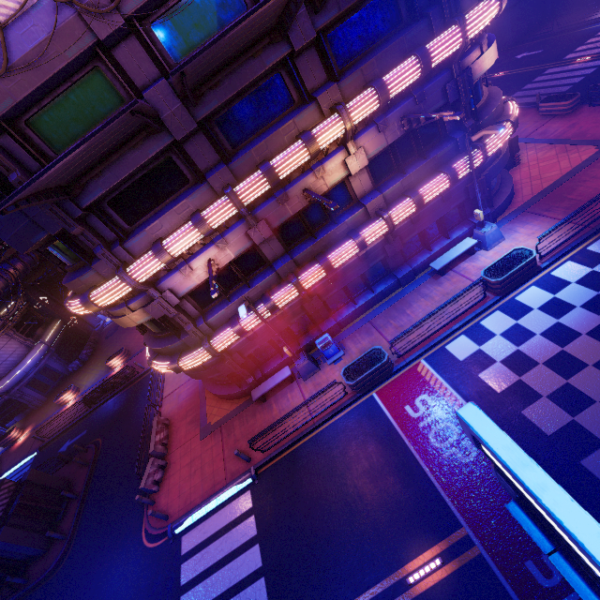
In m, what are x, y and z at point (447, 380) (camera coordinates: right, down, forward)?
(5.96, 3.23, 12.10)

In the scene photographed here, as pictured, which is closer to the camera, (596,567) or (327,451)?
(596,567)

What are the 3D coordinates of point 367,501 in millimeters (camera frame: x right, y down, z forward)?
(2414, 7143, 10656)

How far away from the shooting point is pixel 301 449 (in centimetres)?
1334

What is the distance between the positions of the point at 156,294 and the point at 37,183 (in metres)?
6.27

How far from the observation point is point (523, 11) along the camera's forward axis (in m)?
32.0

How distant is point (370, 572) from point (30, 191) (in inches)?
565

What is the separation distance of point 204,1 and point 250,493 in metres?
18.3

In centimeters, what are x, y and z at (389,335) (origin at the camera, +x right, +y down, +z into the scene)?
(444, 174, 1488)

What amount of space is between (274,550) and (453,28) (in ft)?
65.6

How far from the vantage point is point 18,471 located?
25562mm

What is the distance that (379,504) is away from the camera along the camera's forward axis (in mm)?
10406

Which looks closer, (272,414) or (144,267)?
(144,267)

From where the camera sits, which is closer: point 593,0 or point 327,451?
point 327,451

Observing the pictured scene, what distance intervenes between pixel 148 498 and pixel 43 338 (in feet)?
90.6

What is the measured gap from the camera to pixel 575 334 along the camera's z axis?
10.9 meters

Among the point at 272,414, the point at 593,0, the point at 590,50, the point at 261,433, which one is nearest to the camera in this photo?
the point at 261,433

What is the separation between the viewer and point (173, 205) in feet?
37.4

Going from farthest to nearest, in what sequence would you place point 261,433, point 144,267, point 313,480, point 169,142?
point 261,433 > point 313,480 > point 144,267 > point 169,142

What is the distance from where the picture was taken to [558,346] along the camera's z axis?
10.9 meters

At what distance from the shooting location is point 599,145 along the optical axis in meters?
16.2

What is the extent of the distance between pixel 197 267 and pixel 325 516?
10.8m

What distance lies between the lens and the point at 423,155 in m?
13.9
